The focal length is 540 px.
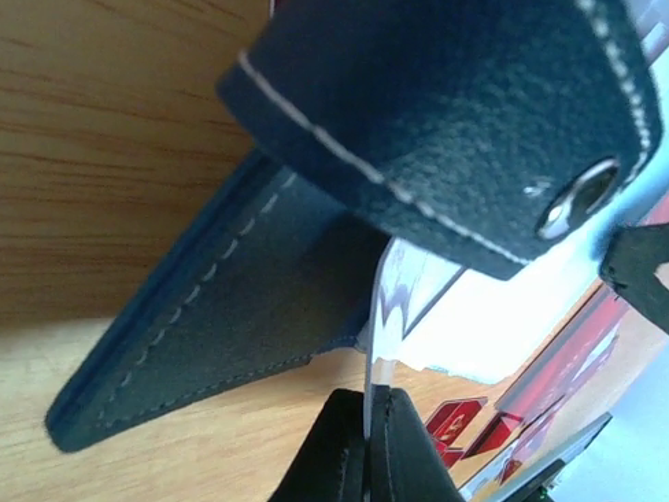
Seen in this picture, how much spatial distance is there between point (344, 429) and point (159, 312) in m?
0.03

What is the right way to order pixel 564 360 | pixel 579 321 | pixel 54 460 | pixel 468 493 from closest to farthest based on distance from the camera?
pixel 54 460 → pixel 579 321 → pixel 564 360 → pixel 468 493

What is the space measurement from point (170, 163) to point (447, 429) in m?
0.20

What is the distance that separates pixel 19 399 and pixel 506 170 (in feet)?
0.24

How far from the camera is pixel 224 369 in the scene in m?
0.08

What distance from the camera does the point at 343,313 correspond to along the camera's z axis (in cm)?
9.6

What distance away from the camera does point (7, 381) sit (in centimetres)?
7.6

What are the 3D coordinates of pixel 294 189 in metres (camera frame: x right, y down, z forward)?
(-0.005, -0.007, 0.064)

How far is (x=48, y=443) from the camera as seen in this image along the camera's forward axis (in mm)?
89

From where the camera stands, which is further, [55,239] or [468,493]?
[468,493]

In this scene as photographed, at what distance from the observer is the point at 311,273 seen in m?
0.08

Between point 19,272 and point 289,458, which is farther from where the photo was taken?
point 289,458

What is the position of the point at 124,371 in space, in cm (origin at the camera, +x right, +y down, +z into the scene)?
(-2.5, 1.4, 6.5)

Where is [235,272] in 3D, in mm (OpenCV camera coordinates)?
(-12, 3, 67)

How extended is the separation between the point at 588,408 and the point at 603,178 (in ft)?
1.91

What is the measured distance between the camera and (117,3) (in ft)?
0.18

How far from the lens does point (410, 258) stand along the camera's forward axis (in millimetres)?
99

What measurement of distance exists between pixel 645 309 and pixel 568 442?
572 millimetres

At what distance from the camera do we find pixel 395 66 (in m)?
0.05

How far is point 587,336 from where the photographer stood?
0.31 meters

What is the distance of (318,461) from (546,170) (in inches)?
1.75

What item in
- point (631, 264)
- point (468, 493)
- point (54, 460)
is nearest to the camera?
point (54, 460)

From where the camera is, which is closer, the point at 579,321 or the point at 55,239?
the point at 55,239
